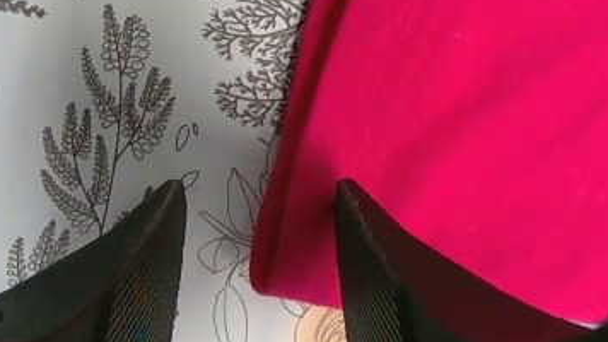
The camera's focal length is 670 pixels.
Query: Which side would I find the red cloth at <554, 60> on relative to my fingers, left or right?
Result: Right.
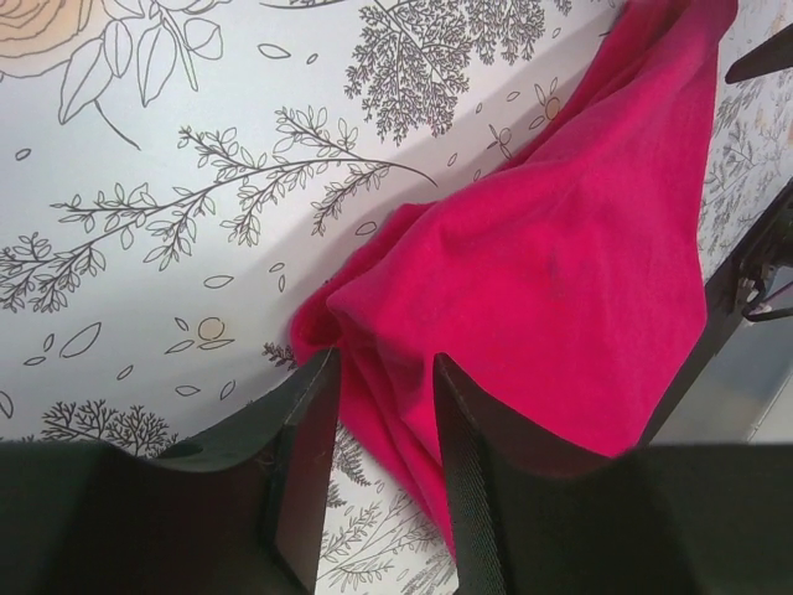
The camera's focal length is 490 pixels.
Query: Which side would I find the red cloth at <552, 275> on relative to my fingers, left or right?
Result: Right.
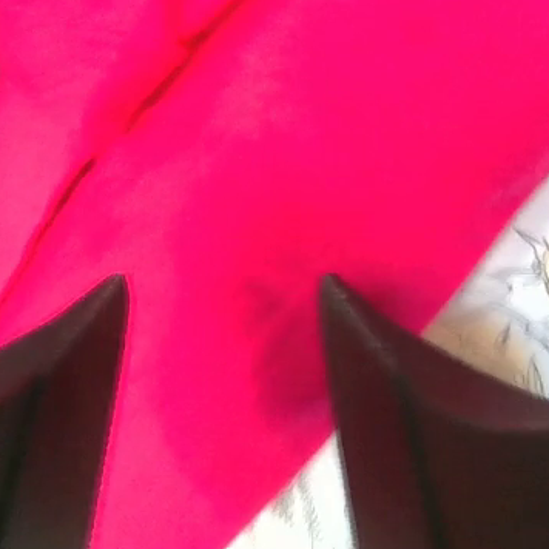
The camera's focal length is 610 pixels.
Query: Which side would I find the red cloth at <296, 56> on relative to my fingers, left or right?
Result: Right.
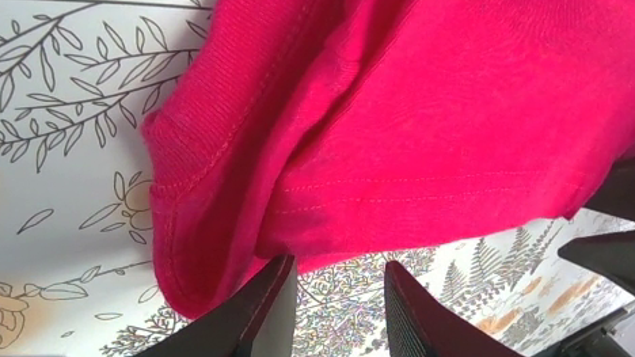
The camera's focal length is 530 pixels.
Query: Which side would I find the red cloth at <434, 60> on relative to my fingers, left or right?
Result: Right.
